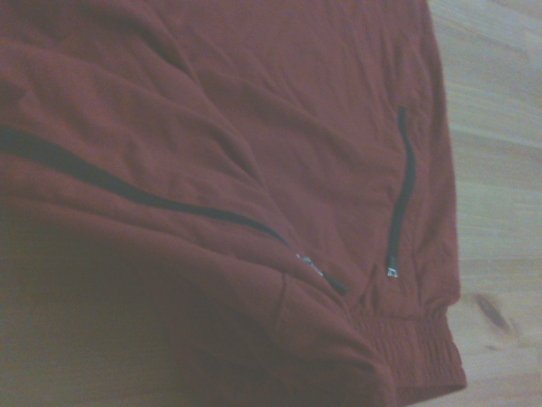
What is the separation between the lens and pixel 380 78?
0.401 m

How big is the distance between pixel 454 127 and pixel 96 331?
13.10 inches

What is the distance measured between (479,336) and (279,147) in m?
0.217

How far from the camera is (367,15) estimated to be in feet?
1.349

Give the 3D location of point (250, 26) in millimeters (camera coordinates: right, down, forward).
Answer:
(-12, -122, 343)

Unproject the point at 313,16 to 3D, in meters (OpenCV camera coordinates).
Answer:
(0.033, -0.142, 0.379)

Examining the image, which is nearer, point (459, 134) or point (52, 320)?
point (52, 320)

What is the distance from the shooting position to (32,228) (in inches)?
9.89

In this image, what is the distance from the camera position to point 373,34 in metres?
0.410

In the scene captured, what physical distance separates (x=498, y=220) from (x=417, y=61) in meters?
0.152

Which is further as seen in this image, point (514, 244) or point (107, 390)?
point (514, 244)

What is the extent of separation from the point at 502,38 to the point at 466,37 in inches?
2.19

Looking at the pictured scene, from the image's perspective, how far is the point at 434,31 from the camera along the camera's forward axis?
0.454 metres

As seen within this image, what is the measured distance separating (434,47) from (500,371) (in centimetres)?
27.0

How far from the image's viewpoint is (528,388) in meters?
0.409

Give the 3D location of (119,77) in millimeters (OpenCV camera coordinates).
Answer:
(-80, -71, 276)

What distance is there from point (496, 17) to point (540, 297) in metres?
0.273

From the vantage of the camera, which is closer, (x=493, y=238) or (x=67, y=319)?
(x=67, y=319)

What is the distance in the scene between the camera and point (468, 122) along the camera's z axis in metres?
0.452

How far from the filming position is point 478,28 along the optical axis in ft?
1.607

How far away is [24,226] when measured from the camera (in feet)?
0.819
